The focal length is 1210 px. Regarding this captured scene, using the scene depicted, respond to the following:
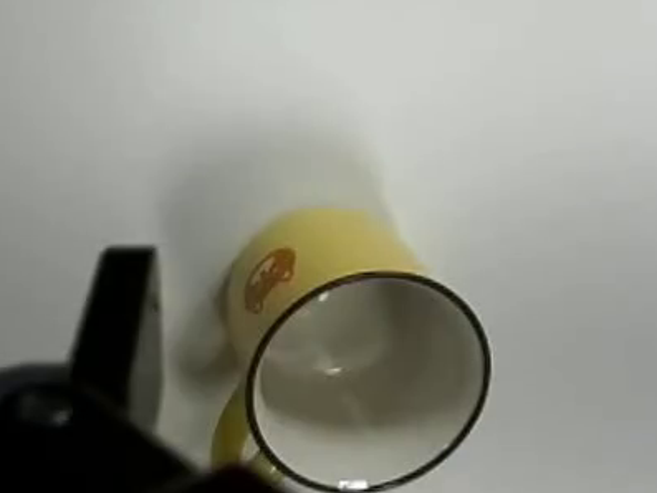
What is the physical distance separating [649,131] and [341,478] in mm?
212

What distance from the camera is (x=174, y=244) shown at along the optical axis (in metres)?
0.522

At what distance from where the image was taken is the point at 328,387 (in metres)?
0.546

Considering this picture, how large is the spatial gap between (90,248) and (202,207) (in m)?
0.051

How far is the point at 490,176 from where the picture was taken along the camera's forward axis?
546 mm

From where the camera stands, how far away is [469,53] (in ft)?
1.706

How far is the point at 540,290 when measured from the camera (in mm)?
576

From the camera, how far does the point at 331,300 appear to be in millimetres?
542

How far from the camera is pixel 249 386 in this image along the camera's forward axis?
457 millimetres

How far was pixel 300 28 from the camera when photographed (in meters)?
0.498

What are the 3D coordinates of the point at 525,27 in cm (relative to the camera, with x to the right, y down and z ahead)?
(8.4, -9.5, 52.1)

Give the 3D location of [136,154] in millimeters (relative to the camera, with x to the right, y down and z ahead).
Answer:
(-80, -39, 502)

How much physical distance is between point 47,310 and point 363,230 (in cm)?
14.0

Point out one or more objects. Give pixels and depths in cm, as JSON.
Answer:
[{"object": "cup", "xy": [316, 252], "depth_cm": 47.9}]

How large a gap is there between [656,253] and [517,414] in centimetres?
10.2
